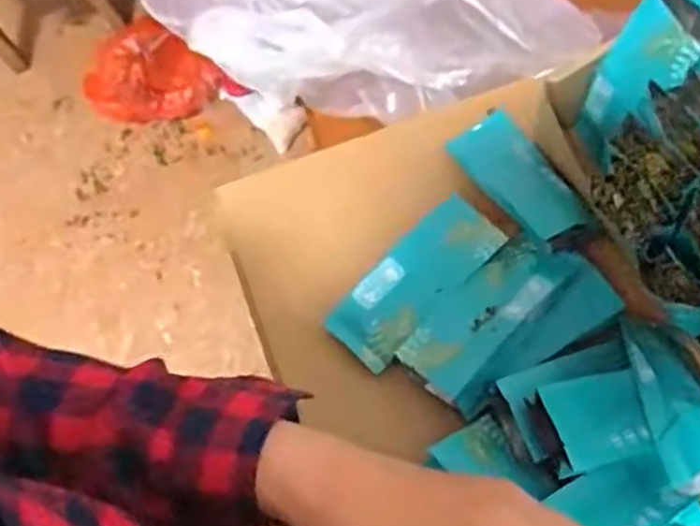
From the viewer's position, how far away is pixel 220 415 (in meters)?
0.344

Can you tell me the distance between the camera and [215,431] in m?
0.339

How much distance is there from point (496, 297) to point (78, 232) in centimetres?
99.7

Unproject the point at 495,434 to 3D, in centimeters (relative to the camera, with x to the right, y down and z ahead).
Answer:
(9.2, 10.8, 45.8)

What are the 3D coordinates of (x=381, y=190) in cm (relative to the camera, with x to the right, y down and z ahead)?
(2.5, -5.5, 57.5)

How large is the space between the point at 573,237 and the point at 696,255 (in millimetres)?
111

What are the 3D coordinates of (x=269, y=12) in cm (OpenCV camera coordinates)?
(-6.8, -21.5, 67.7)

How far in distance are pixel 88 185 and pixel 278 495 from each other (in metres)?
1.137

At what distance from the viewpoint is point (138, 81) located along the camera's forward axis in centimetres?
131.9

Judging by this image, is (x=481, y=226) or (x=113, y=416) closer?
(x=113, y=416)

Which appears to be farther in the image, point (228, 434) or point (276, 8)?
point (276, 8)

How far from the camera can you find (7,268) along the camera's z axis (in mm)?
1313

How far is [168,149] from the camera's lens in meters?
1.371

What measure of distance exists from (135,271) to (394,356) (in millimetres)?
852

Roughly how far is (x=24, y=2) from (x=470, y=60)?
48.87 inches

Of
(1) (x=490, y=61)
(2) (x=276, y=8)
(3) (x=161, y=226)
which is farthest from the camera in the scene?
(3) (x=161, y=226)

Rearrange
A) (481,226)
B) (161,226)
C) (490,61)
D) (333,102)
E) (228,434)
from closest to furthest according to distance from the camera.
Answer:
(228,434) → (481,226) → (490,61) → (333,102) → (161,226)

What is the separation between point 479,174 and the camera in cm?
55.4

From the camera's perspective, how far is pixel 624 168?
410mm

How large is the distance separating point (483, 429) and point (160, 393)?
0.676 ft

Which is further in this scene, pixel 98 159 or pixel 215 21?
pixel 98 159

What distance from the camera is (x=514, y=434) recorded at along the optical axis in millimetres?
454

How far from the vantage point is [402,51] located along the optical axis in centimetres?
63.2
